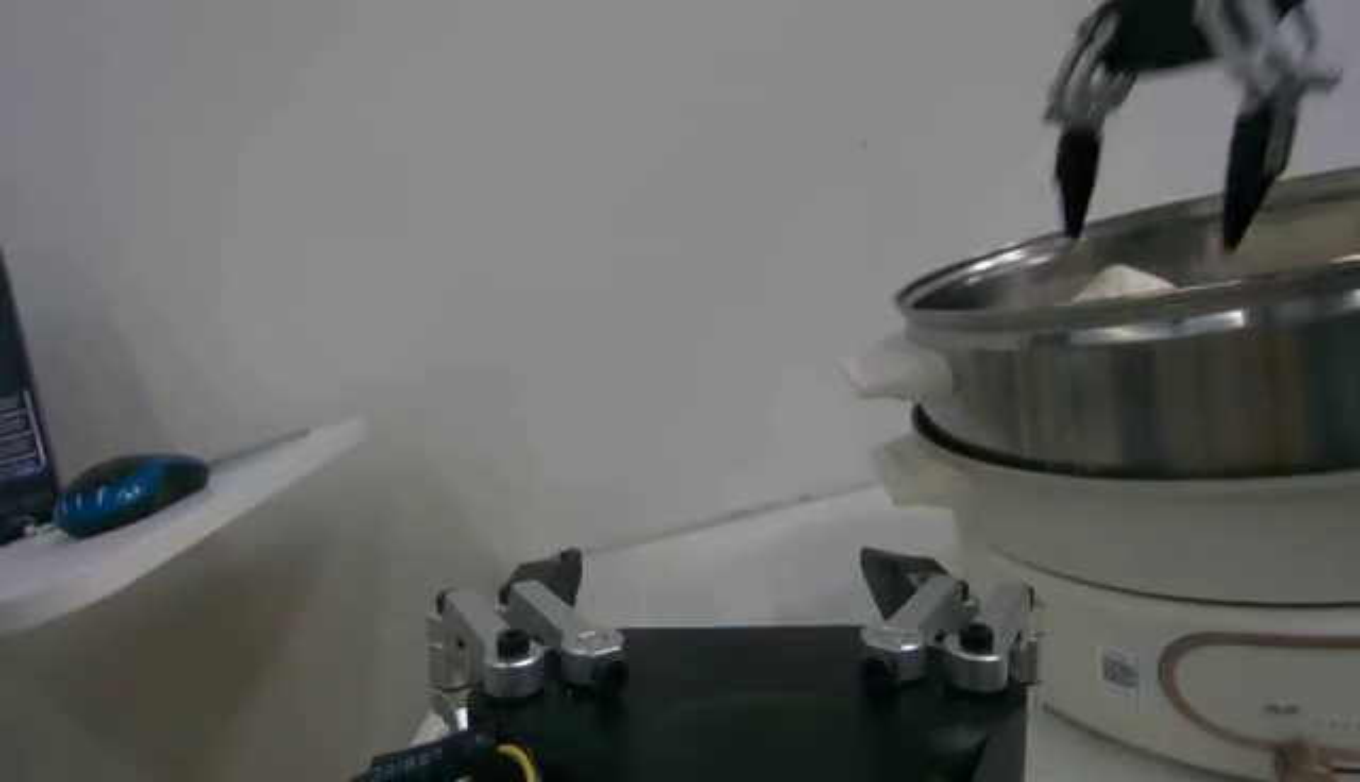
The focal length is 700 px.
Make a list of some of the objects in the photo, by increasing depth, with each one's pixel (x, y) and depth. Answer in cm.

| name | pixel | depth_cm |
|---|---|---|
| white electric steamer pot | [1148, 428] | 26.4 |
| white food piece | [1118, 279] | 41.2 |
| blue computer mouse | [117, 491] | 42.4 |

